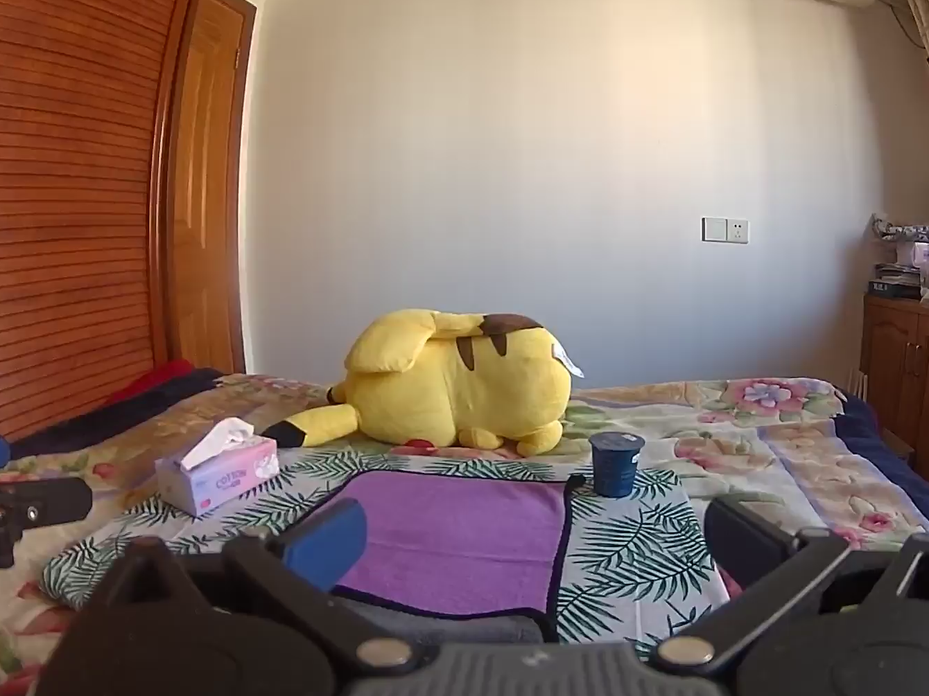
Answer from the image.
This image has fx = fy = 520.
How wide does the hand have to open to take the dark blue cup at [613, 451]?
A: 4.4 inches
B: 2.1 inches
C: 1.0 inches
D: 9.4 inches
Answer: B: 2.1 inches
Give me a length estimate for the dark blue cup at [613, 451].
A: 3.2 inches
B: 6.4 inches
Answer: A: 3.2 inches
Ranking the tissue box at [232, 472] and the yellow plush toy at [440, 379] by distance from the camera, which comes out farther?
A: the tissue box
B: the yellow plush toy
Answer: B: the yellow plush toy
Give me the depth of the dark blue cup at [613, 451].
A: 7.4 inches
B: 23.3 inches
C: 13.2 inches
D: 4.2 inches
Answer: B: 23.3 inches
